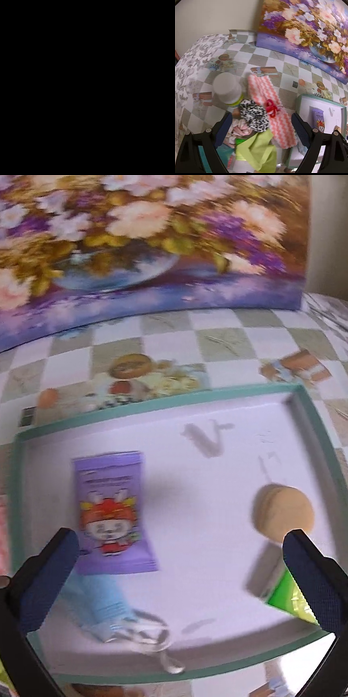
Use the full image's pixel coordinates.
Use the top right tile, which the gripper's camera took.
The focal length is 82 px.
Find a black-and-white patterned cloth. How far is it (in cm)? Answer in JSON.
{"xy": [254, 114], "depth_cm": 17.8}
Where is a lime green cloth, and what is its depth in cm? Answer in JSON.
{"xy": [257, 150], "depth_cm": 16.0}
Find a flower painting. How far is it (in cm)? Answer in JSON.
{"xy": [308, 33], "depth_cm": 22.6}
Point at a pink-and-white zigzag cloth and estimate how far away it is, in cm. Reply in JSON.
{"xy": [284, 131], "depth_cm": 20.1}
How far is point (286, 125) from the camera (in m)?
0.207
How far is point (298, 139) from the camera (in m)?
0.188
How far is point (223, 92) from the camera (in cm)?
13.8
